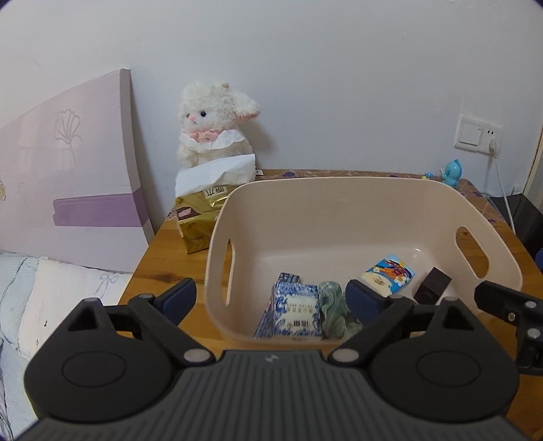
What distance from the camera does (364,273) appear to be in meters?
0.298

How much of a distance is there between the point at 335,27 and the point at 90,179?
65.9 centimetres

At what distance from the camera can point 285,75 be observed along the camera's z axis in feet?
1.494

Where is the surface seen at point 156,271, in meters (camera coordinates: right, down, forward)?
(-0.173, 0.075, 0.345)

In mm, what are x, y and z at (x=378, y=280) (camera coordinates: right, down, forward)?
(128, 72, 284)

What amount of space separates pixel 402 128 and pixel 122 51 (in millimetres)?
672

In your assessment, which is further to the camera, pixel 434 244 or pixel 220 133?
pixel 220 133

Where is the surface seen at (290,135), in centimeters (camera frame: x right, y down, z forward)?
(3.8, -18.9, 53.4)

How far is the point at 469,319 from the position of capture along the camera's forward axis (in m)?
0.068

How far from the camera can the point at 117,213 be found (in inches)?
21.71

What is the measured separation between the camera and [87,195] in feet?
1.746

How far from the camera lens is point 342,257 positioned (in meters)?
0.347

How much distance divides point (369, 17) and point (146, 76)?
495mm

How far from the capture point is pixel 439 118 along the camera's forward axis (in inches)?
18.38

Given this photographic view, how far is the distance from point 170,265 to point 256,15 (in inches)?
19.18

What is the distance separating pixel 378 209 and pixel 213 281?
0.233 meters

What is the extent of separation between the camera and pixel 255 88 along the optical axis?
47.5cm

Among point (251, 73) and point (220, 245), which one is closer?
point (220, 245)

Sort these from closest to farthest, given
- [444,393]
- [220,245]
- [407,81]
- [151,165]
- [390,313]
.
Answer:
1. [444,393]
2. [390,313]
3. [220,245]
4. [407,81]
5. [151,165]

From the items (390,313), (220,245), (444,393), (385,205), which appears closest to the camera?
(444,393)

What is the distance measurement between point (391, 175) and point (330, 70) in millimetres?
280

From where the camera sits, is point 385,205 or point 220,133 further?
point 220,133

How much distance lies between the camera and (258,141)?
548 mm
